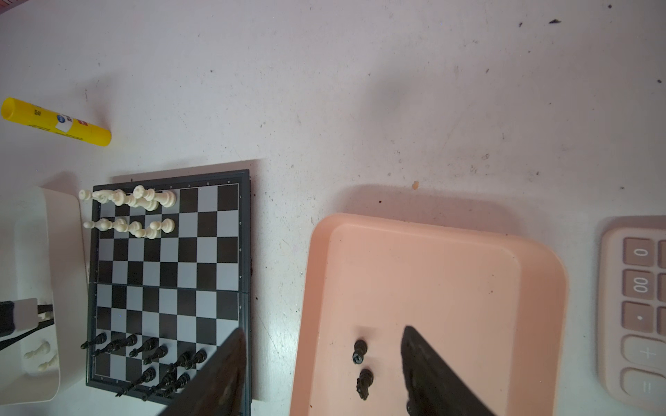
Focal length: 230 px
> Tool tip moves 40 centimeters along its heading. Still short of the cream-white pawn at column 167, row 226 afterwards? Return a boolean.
false
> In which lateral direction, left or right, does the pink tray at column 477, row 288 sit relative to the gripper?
right
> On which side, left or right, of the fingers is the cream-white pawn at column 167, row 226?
left
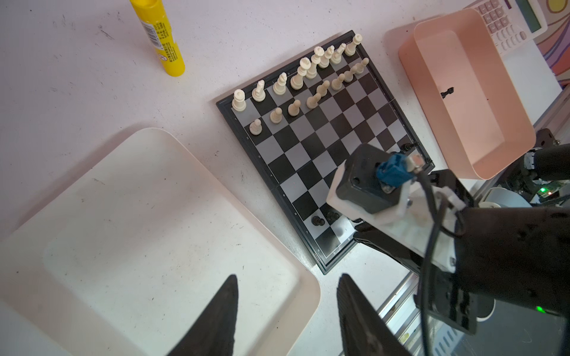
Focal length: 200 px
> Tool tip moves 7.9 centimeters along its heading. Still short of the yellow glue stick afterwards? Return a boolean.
true
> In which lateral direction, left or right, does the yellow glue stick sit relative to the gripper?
left
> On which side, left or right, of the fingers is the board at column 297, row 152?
right
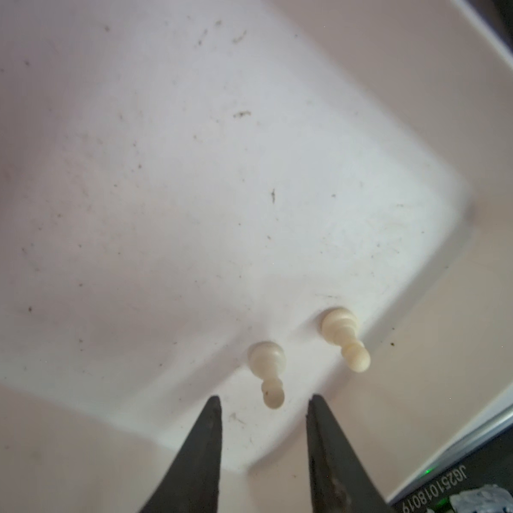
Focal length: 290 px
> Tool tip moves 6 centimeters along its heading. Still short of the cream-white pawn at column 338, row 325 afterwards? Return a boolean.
false
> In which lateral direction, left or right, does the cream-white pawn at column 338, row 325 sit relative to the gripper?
right
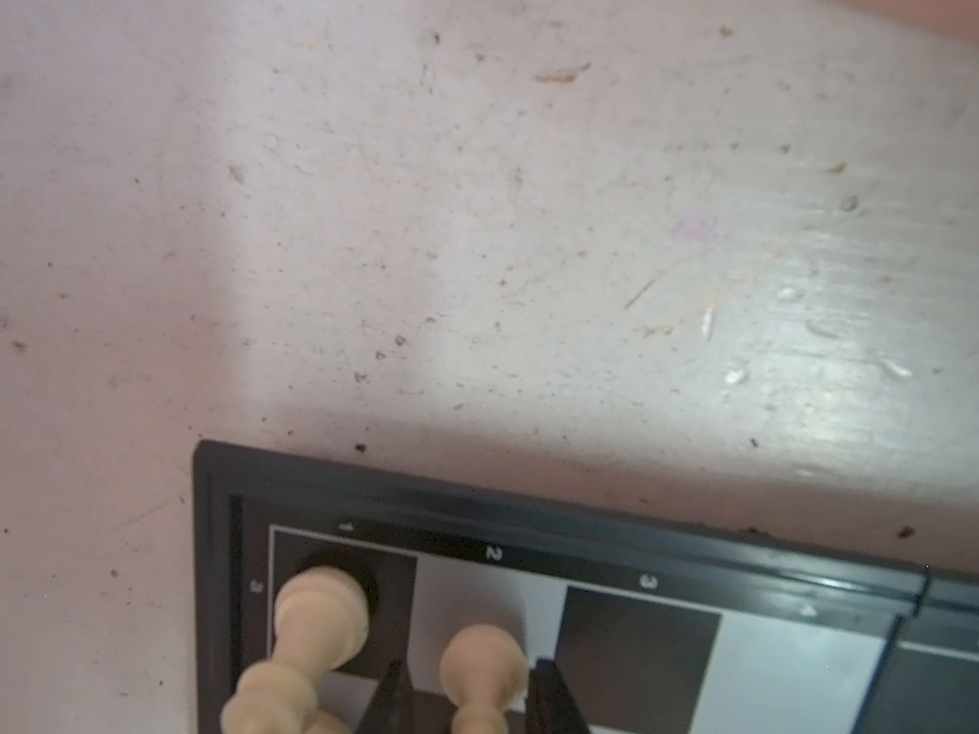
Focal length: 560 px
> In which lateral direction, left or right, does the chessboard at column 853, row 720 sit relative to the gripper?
right
